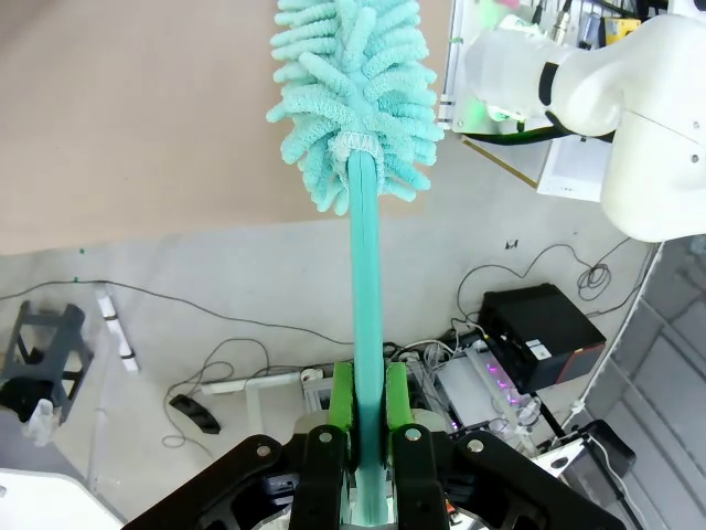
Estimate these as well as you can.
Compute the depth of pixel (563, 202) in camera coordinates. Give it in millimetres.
1748 millimetres

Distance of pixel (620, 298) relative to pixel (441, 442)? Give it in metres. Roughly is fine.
2.94 metres

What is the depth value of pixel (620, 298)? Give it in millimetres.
2411 millimetres

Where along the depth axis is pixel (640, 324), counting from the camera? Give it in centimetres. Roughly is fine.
255 centimetres

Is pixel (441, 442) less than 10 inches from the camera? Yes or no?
Yes

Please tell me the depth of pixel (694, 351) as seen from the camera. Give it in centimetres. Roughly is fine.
207 centimetres

